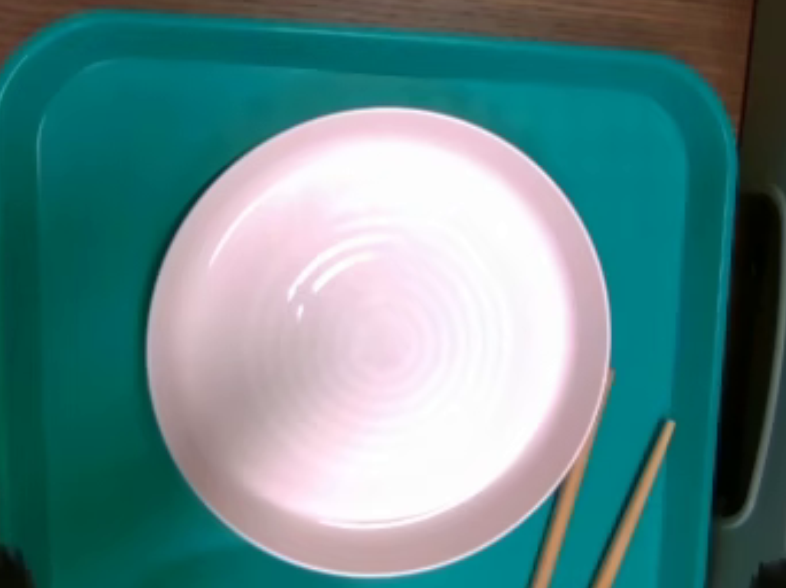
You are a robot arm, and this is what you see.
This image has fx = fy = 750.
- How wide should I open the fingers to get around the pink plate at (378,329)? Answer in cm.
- Probably around 18.6 cm.
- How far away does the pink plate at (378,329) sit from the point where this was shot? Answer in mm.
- Around 308 mm.
